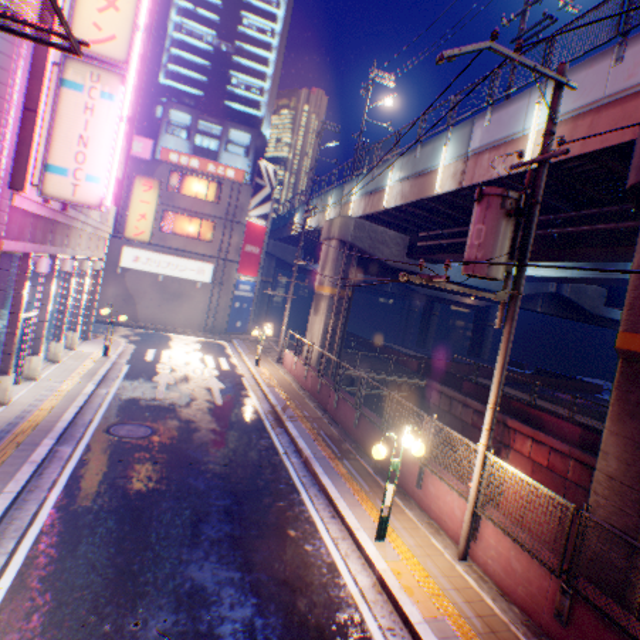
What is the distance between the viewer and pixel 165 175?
112 ft

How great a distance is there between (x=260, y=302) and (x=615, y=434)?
4545cm

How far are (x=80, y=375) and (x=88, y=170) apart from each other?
888cm

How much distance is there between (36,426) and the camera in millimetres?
12363

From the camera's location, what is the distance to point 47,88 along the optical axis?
35.1 ft

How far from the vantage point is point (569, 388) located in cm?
4086

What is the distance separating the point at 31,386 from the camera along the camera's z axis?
15554mm

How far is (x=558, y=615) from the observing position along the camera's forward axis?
673cm

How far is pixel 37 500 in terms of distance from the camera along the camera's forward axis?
9.34 metres

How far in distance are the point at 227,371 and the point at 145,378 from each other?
4.97m

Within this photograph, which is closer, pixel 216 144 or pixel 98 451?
pixel 98 451

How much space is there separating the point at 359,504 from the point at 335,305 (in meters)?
16.2

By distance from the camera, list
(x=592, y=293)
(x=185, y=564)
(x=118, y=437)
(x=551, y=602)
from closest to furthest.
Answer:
1. (x=551, y=602)
2. (x=185, y=564)
3. (x=118, y=437)
4. (x=592, y=293)

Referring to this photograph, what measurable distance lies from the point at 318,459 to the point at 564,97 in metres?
12.0

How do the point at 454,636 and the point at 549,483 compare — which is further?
the point at 549,483

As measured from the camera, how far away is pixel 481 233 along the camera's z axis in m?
8.01

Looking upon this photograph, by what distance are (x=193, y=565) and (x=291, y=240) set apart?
4151cm

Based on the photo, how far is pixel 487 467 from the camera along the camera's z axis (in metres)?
8.64

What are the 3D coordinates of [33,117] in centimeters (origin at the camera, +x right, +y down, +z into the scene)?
(-614, -442, 1055)

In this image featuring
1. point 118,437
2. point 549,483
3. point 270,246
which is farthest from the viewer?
point 270,246

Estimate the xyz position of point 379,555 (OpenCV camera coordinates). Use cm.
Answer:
(118, 450, 869)

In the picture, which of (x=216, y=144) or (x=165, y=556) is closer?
(x=165, y=556)

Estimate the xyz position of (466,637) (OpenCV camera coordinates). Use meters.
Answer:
(2.25, 4.83, 6.77)
